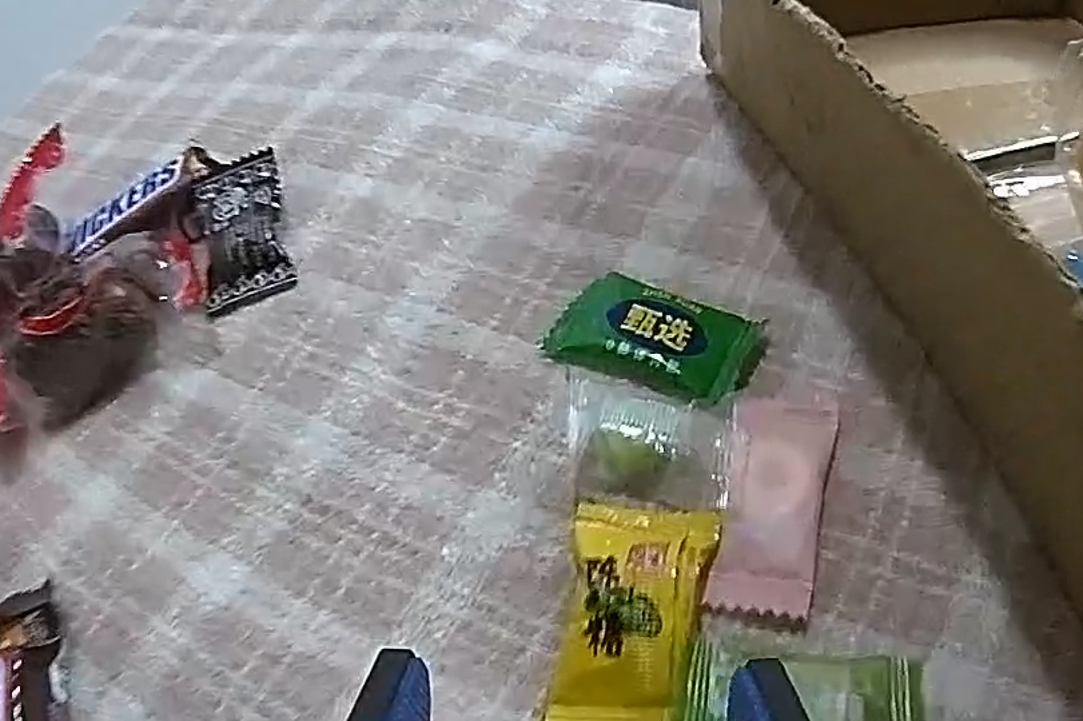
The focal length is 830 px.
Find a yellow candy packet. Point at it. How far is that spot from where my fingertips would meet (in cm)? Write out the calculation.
Where the fingertips would meet: at (577, 693), depth ≈ 12.9 cm
Yellow candy packet: at (642, 560), depth ≈ 14.8 cm
Ahead = object depth - fingertip depth = 14.8 - 12.9 = 1.9 cm
Right of the fingertips ≈ 1.2 cm
Down from the fingertips ≈ -2.0 cm
Total distance = √(ahead² + right² + down²) = √(1.9² + 1.2² + (-2.0)²) = 3.0 cm
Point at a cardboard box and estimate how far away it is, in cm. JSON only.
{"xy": [865, 6], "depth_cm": 22.9}
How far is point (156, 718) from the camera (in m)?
0.149
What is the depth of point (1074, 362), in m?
0.106
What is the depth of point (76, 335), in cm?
18.7
